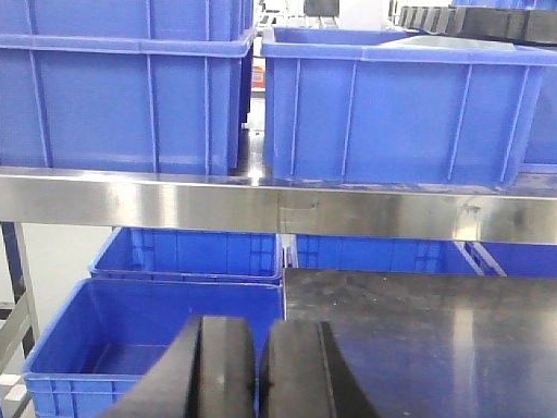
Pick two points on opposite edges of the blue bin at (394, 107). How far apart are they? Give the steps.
Physical size ≈ 32.0 cm
Edges: (266, 103), (533, 113)
Size in the image = √((533 − 266)² + (113 − 103)²) = 267 px
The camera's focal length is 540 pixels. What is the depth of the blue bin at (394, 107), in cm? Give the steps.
Distance = focal length × physical size ÷ size in the image = 540 × 32.0 ÷ 267 = 64.7 cm
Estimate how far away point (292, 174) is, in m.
0.683
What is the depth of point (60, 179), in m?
0.630
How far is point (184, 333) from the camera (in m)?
0.112
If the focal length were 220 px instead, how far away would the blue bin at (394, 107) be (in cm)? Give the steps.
Distance = focal length × physical size ÷ size in the image = 220 × 32.0 ÷ 267 = 26.4 cm
